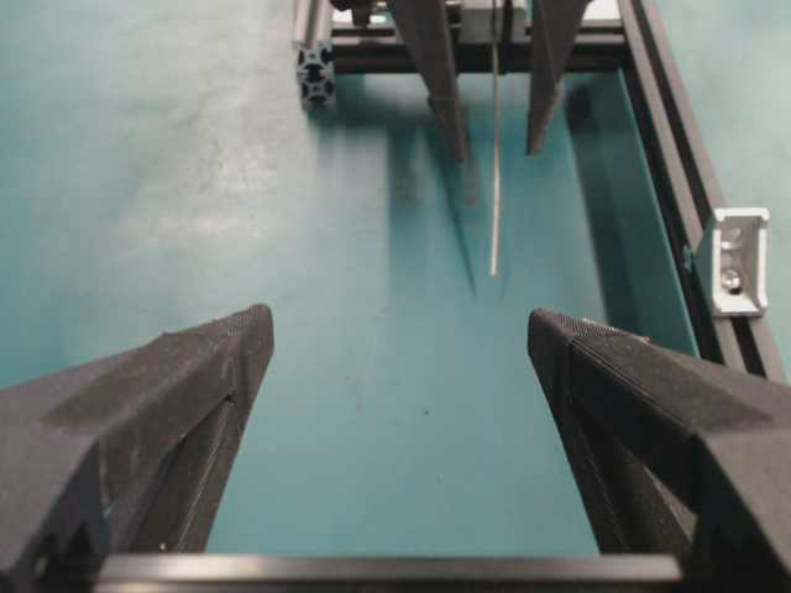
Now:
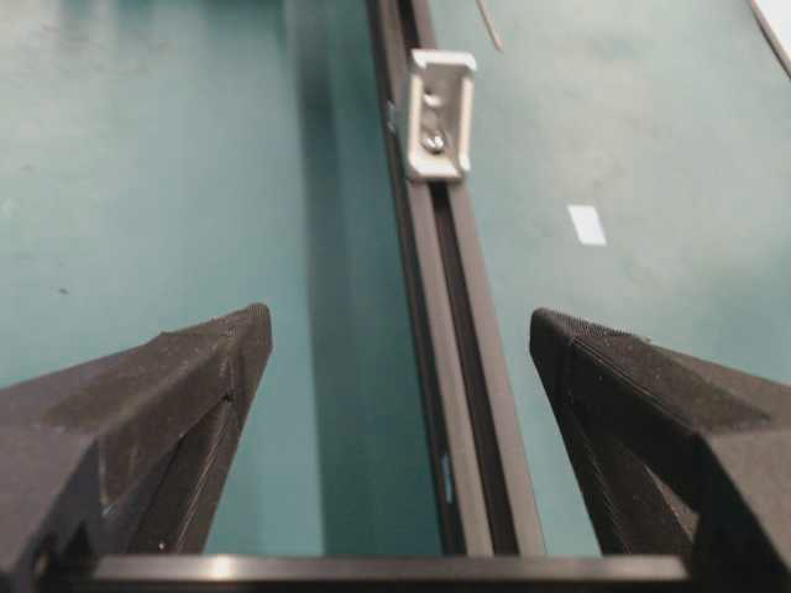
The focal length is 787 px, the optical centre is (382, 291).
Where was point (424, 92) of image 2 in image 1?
[721, 239]
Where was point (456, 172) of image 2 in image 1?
[756, 308]
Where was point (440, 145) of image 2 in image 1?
[738, 284]
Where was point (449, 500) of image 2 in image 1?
out of view
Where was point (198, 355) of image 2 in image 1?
on the gripper
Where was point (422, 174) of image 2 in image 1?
[724, 312]
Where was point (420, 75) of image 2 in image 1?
[719, 228]
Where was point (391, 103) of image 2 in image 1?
[686, 246]
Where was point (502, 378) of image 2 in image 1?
out of view
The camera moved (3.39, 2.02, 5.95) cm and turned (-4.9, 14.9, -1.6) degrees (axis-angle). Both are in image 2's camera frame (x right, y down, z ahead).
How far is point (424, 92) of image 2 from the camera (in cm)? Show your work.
Same point in image 1: (721, 239)
Lens distortion: small
Without the rotation = (721, 239) rotated by (4.9, -14.9, 1.6) degrees = (502, 183)
Shift in y = 183 - 92 = 91 px
Pixels from centre = 183 - 291 = -108 px
Depth = (focal length * move down - pixels from centre * move ahead) / shift = (787 * 2.02 - (-108) * 5.95) / 91 = (1589.74 - (-642.6)) / 91 = 2232.34 / 91 = 24.5 cm
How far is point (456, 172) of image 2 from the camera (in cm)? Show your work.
Same point in image 1: (756, 308)
Lens distortion: small
Without the rotation = (756, 308) rotated by (4.9, -14.9, 1.6) degrees = (529, 249)
Shift in y = 249 - 172 = 77 px
Pixels from centre = 249 - 291 = -42 px
Depth = (focal length * move down - pixels from centre * move ahead) / shift = (787 * 2.02 - (-42) * 5.95) / 77 = (1589.74 - (-249.9)) / 77 = 1839.64 / 77 = 23.9 cm
